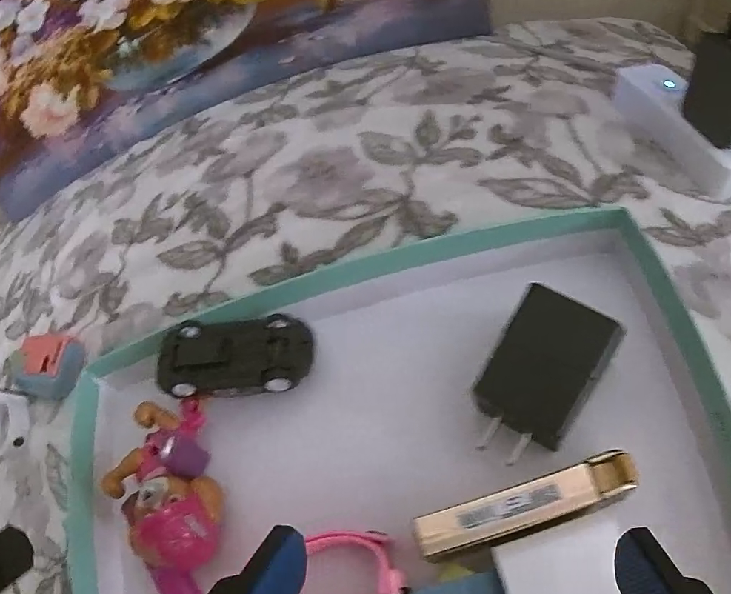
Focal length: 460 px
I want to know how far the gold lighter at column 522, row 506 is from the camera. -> 131mm
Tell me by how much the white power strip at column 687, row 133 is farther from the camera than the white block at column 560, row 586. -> 104mm
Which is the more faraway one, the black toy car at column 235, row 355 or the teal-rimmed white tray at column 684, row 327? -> the black toy car
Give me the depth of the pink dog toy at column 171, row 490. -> 162mm
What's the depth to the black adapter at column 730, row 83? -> 165mm
